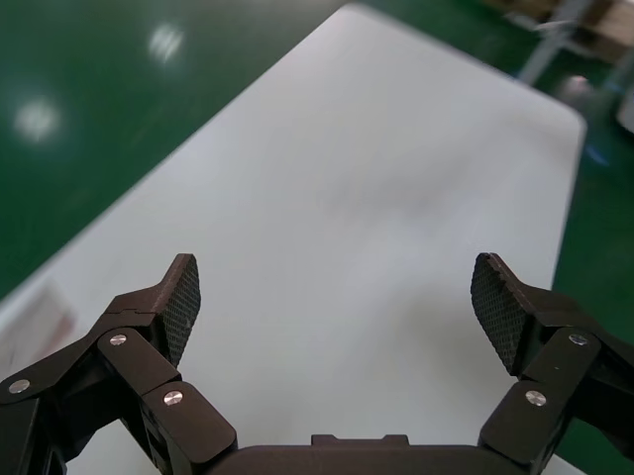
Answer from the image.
Farther one, the point at (226, 407) or the point at (514, 201)?
=> point at (514, 201)
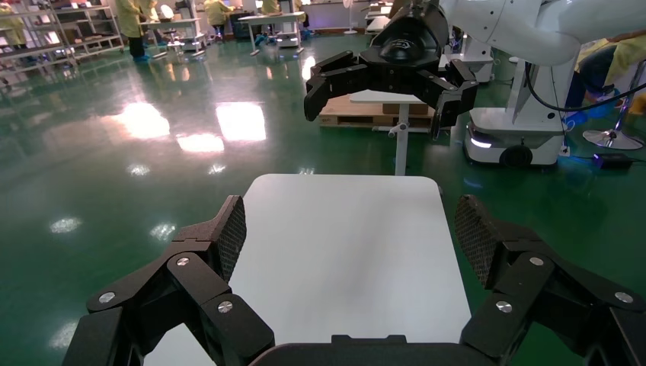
Farther one, the point at (190, 107) or the point at (18, 308)?
=> point at (190, 107)
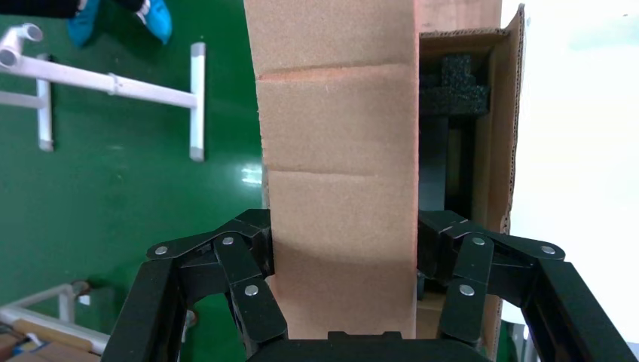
Farther one, the point at (9, 260) or the point at (210, 117)?
=> point at (9, 260)
